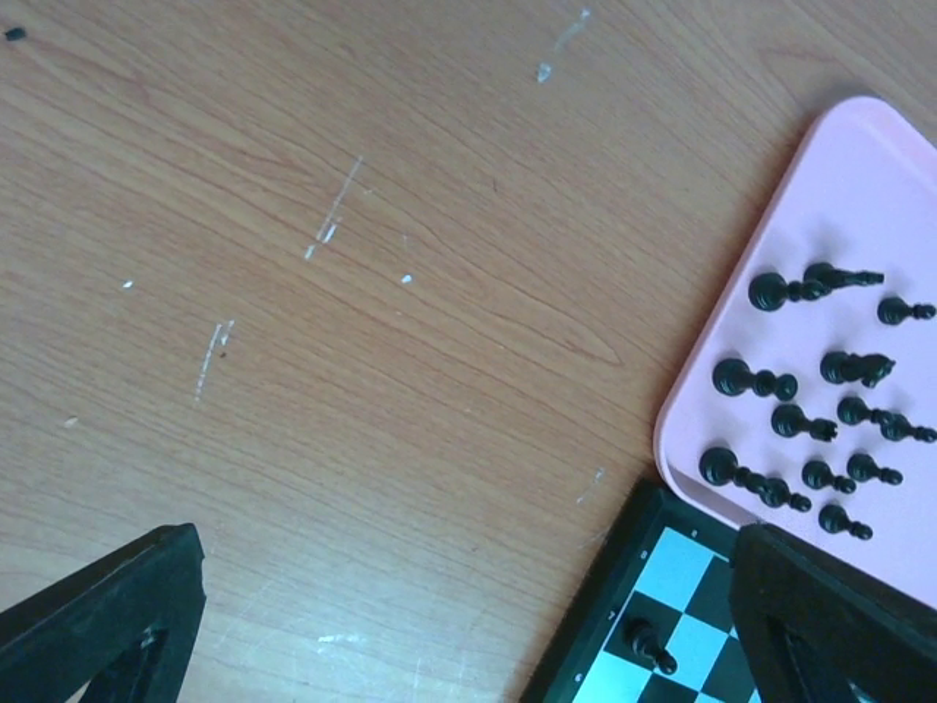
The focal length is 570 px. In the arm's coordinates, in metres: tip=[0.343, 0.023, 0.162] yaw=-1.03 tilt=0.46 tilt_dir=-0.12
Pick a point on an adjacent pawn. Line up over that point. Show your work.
Adjacent pawn: at (734, 377)
Where the gripper would land: (362, 413)
Gap right in the picture ≈ 0.172 m
Gap up in the picture ≈ 0.010 m
Picture right, in the arm's axes = (cos(yaw), sin(yaw)) = (cos(-1.03), sin(-1.03)) = (0.515, -0.857)
Picture up, in the arm's axes = (-sin(yaw), cos(yaw)) = (0.857, 0.515)
Move = gap right × picture right + gap up × picture up = 0.172 × (0.515, -0.857) + 0.010 × (0.857, 0.515) = (0.097, -0.142) m
New position = tip + move = (0.343, 0.023) + (0.097, -0.142) = (0.440, -0.119) m
Distance to move = √(0.097² + (-0.142)²) = 0.172 m
Already lined up (within 0.02 m)? 0.172 ≥ 0.02, so no
